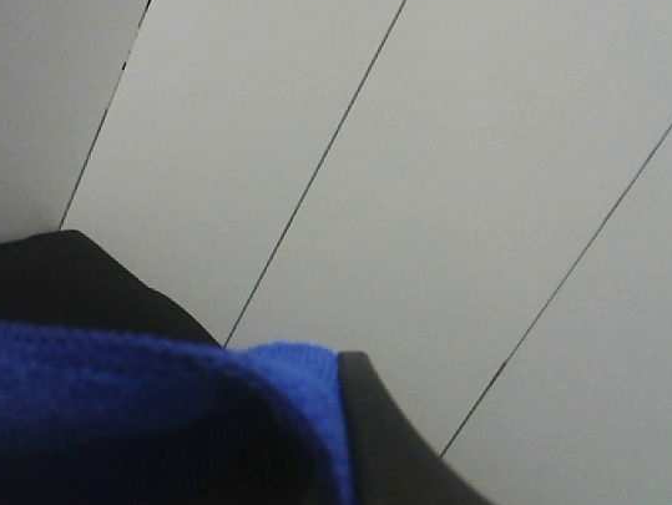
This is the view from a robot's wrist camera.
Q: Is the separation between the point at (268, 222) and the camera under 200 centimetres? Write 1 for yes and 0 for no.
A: 1
